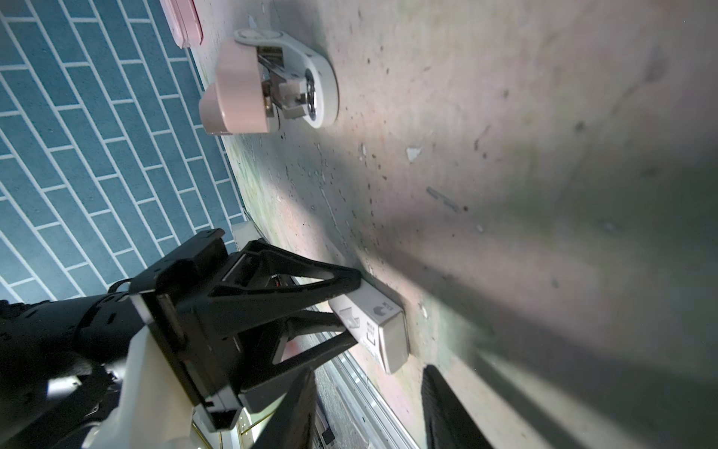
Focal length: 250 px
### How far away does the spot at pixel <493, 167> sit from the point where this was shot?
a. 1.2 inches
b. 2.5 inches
b

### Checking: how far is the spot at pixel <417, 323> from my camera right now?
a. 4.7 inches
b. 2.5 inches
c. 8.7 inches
a

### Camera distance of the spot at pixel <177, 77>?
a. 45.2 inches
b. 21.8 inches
b

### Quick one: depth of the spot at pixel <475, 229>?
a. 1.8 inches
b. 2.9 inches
b

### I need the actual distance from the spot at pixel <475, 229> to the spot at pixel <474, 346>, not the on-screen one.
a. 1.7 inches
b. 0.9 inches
a

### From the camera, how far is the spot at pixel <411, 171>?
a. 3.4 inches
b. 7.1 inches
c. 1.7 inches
a

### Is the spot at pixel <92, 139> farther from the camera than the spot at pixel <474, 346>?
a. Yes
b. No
a

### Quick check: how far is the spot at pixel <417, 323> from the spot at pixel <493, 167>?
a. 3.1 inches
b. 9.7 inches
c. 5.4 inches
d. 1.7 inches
a

